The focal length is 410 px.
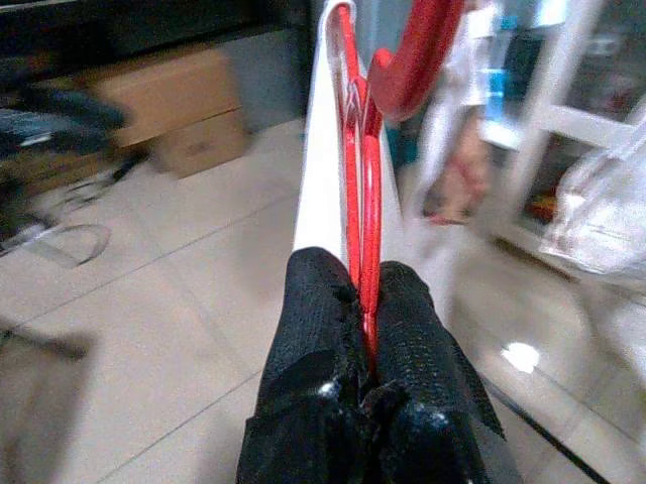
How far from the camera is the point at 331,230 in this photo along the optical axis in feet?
0.367

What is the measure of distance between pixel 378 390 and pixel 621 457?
42.20 inches

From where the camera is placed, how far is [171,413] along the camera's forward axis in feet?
3.097

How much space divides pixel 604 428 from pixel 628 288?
0.644m

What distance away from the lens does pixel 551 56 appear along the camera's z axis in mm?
948

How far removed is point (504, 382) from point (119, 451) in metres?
0.890

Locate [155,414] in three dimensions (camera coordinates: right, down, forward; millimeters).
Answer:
(-384, 416, 945)

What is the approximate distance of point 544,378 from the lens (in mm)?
972

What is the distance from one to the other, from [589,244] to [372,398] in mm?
536

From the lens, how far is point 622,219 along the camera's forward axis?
1.705ft

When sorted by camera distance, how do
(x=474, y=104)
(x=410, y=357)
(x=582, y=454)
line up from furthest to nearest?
(x=582, y=454) > (x=474, y=104) > (x=410, y=357)

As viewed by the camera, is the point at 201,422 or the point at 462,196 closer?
the point at 462,196

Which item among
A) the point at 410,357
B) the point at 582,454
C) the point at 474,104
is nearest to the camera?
the point at 410,357

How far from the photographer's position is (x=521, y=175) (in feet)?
3.754

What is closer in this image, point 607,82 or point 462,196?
point 462,196

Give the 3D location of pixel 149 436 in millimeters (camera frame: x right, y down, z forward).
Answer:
(-384, 449, 912)

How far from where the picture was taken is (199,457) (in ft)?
2.858

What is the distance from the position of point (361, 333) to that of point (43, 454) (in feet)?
3.751

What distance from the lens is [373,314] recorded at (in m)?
0.074

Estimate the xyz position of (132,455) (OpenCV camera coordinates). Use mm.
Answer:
(-411, 478, 886)

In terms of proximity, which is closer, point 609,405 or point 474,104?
point 474,104

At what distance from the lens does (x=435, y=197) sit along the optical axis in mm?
555
